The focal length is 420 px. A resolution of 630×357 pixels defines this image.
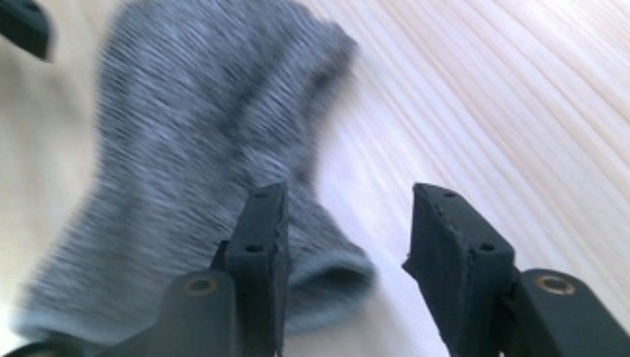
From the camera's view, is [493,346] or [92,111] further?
[92,111]

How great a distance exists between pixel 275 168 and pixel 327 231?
2.9 centimetres

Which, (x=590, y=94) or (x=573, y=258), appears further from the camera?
(x=590, y=94)

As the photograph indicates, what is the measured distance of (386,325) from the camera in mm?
141

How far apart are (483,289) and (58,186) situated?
16.6cm

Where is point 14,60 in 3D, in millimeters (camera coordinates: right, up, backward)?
(-143, 56, -198)

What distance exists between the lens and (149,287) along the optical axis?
11.9 cm

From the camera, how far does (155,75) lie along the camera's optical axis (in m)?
0.155

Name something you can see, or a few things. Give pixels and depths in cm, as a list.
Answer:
- sock [197, 155]: 14.0 cm

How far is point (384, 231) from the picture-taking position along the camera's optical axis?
155 mm

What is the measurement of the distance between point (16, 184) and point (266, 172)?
0.355 ft

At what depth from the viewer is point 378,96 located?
181mm

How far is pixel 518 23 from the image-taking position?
0.644 feet

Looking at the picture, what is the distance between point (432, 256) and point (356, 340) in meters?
0.066

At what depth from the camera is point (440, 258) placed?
8.2 cm

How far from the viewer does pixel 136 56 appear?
0.162 metres

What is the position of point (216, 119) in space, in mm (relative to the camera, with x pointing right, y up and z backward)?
(-35, 21, -147)

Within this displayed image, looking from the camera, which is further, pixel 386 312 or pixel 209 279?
pixel 386 312
